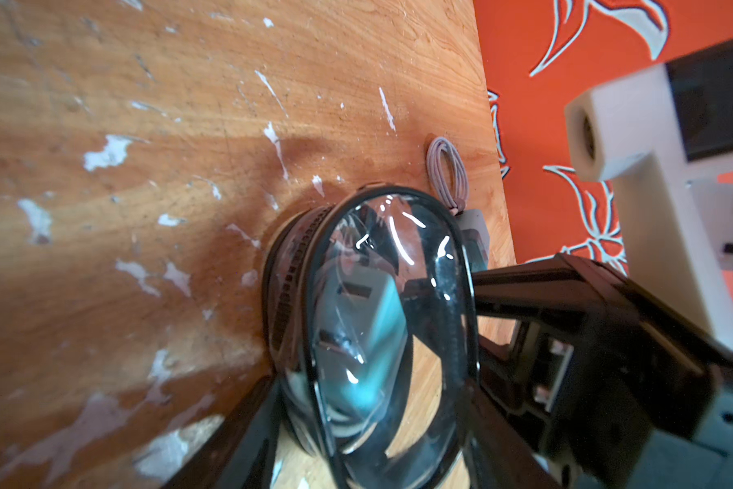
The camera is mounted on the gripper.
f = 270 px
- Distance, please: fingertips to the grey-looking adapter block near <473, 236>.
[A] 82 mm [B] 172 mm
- [B]
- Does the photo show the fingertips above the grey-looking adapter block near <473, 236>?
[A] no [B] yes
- [A]
